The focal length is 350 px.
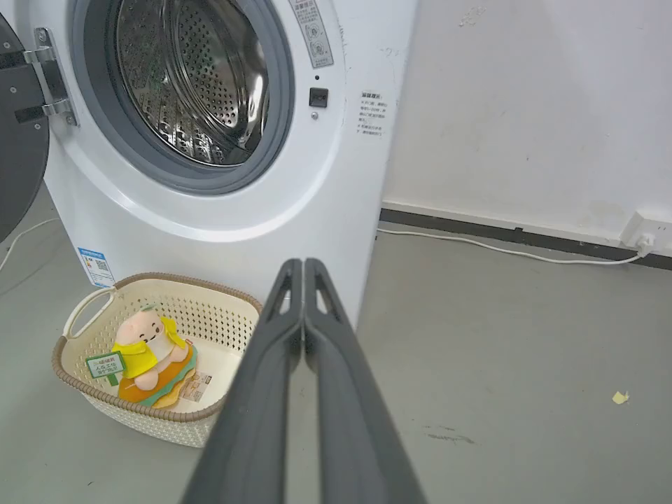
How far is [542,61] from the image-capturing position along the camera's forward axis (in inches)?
31.06

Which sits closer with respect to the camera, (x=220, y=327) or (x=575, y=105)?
(x=220, y=327)

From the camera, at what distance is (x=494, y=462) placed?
0.572 meters

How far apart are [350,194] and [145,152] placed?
34.8cm

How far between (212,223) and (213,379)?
29.0 centimetres

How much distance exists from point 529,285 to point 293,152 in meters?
0.748

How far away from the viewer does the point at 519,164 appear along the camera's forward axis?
3.055 feet

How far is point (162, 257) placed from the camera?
616 millimetres

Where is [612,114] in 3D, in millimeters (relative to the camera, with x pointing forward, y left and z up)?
(825, -620, 311)

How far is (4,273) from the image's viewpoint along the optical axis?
0.786 m

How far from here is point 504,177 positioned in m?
0.958

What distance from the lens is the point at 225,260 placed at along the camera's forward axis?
584 mm

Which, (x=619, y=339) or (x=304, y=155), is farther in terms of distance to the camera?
(x=619, y=339)

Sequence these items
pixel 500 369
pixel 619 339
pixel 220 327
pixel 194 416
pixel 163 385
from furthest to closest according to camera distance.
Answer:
pixel 619 339, pixel 500 369, pixel 220 327, pixel 163 385, pixel 194 416

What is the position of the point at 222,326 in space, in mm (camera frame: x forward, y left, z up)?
(639, 217, -142)

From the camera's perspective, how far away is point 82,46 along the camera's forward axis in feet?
1.421

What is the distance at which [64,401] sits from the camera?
1.807ft

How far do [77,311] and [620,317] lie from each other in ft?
3.695

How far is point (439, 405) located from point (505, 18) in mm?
798

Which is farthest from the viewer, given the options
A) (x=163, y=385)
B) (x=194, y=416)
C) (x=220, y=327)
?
(x=220, y=327)

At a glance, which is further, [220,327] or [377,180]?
[220,327]

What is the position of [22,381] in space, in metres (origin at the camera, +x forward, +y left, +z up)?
(0.568, 0.585, -0.245)

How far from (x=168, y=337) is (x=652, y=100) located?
1103 millimetres
